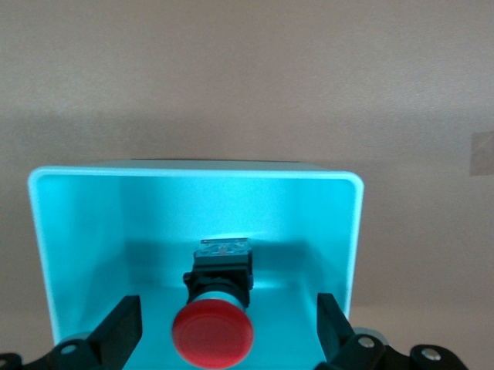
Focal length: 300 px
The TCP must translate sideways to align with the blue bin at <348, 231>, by 57 millimetres to the right.
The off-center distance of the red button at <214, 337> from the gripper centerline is 6 millimetres to the left.
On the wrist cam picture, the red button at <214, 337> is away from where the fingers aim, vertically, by 5 millimetres down.
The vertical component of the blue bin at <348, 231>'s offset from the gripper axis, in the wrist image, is 44 millimetres up.
